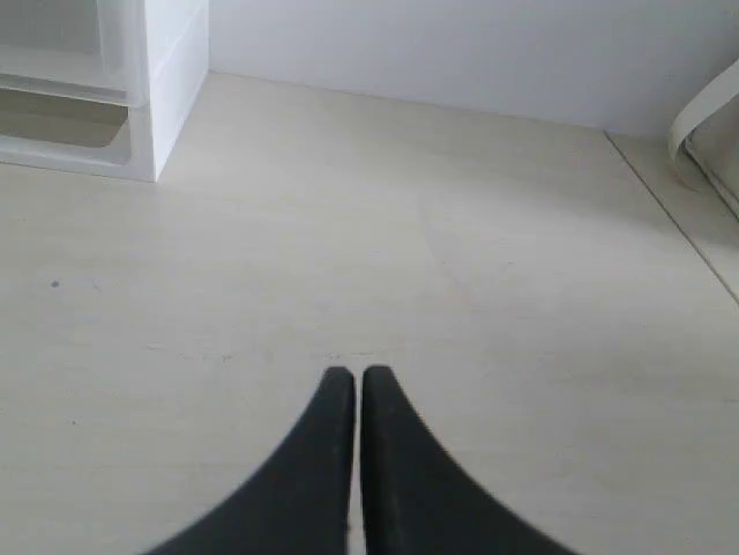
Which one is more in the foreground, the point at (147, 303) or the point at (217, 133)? The point at (147, 303)
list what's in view Two dark gripper fingers, a pale wood-look surface, a white drawer-like unit, a plain pale wall and a pale curved strip at the right edge.
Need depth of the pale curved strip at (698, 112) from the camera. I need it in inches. Around 24.1 in
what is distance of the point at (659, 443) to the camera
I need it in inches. Around 12.7 in
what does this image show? A mostly empty pale surface seen past a dark two-finger gripper, with part of a white unit at the upper left and a curved pale object at the right edge.
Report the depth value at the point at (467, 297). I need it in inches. Around 15.6 in
